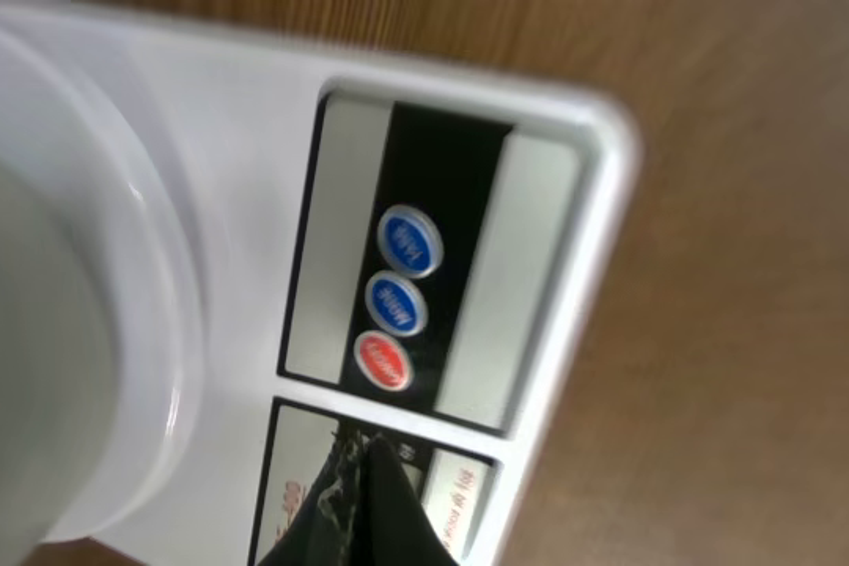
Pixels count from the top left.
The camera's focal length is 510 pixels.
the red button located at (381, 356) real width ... 1 cm
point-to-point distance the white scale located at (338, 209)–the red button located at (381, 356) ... 3 cm
